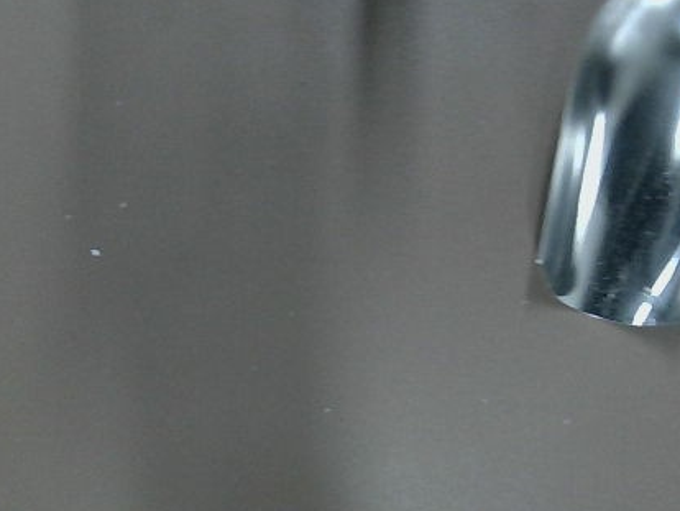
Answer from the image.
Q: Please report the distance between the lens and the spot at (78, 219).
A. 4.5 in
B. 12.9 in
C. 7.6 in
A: B
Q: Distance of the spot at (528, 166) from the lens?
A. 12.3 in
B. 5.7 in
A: A
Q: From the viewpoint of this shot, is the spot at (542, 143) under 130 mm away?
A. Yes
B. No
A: B
